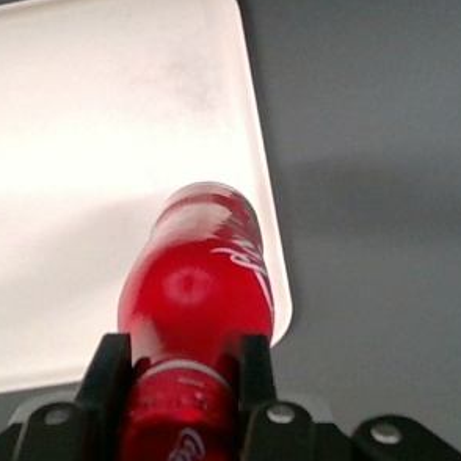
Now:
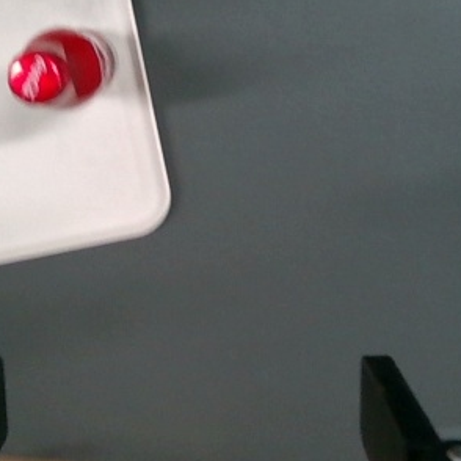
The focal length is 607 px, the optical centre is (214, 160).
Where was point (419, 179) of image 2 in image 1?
out of view
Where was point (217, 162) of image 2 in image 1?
[347, 271]
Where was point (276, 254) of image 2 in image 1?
[415, 379]
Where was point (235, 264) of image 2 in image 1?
[365, 388]
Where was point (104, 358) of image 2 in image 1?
out of view
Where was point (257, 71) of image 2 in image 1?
[400, 166]
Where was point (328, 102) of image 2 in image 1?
out of view
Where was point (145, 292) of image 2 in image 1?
hidden
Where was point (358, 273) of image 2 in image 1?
out of view
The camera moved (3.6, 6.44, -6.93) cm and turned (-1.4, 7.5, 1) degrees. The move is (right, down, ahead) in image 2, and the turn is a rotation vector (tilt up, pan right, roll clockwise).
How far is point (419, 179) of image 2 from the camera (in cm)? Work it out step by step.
Match in image 1: out of view, so can't triangulate
Depth by eye ≈ 52.5 cm
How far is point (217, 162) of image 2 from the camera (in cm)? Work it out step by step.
Match in image 1: (347, 271)
Lens distortion: small
Corrected for the turn = (347, 271) rotated by (1.4, -7.5, -1) degrees = (267, 252)
Disparity in y = 252 - 162 = 90 px
Pixels from centre = 252 - 160 = 92 px
Depth = (focal length · move down - pixels from centre · move ahead) / disparity = (607 · 6.44 - 92 · (-6.93)) / 90 = (3909.08 - (-637.56)) / 90 = 4546.64 / 90 = 50.5 cm
